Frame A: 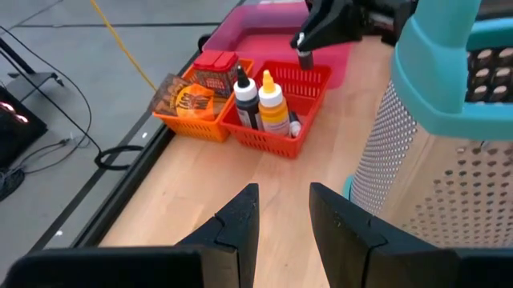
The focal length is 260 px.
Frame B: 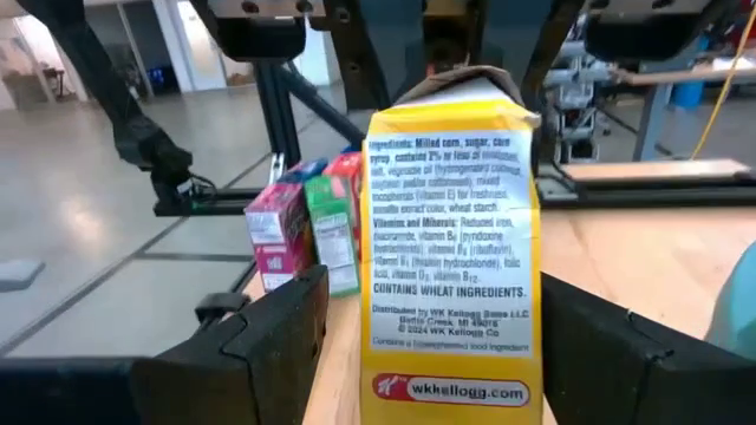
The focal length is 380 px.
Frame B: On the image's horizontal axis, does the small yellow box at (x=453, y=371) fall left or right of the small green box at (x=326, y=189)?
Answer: right
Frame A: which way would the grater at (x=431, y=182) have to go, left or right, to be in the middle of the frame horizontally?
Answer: left
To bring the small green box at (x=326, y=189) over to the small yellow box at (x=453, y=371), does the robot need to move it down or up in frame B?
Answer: down
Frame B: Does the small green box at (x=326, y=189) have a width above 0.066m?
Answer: nope
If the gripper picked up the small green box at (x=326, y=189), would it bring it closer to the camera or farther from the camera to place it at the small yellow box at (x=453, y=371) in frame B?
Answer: closer
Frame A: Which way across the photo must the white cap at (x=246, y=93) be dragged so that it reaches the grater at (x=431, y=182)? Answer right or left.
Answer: right
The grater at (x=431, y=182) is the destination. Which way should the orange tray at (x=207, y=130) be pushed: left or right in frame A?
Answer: right
